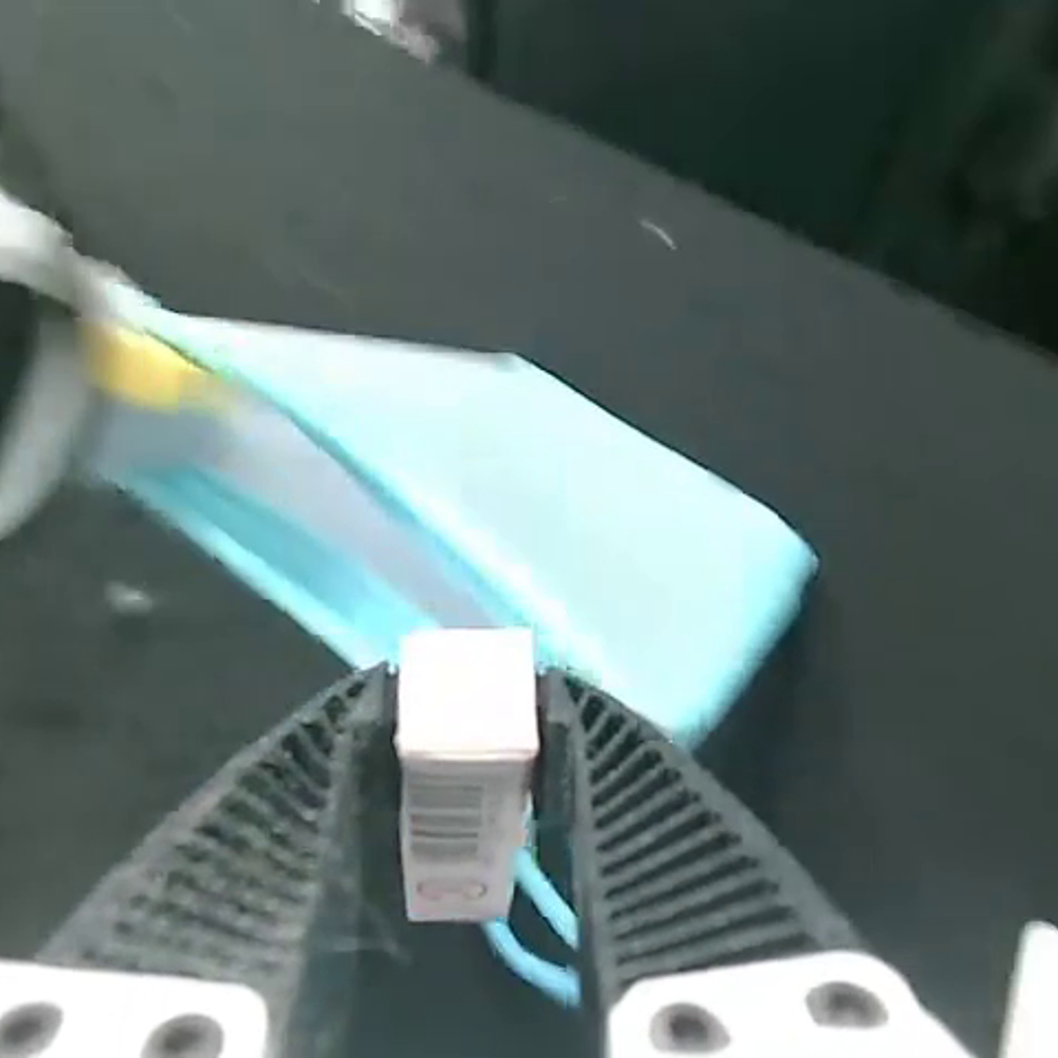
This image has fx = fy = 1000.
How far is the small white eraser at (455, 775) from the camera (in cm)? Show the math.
True span ≈ 1.6 cm
Opposite edges: (402, 775), (532, 775)
Span in the image = 532 - 402 = 130 px
Distance from the camera = focal length × true span / span in the image = 1000 × 1.6 / 130 = 12.3 cm
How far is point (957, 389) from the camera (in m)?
0.389
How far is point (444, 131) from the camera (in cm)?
46.3
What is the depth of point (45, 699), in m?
0.276
